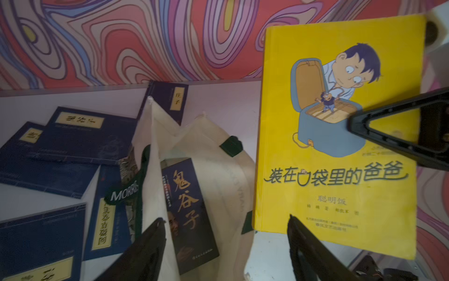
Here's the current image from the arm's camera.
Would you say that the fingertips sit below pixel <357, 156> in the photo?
yes
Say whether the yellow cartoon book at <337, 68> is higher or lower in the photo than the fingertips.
higher
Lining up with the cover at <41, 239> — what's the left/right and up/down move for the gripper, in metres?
left 0.348, down 0.206
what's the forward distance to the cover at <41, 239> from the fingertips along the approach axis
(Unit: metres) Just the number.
0.122
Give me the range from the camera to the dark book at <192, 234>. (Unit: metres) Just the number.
0.340
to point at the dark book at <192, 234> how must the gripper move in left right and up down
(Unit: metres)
left 0.070, down 0.240
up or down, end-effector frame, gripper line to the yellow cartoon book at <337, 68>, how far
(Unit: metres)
up 0.075
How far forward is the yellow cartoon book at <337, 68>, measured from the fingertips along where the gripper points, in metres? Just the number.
0.113
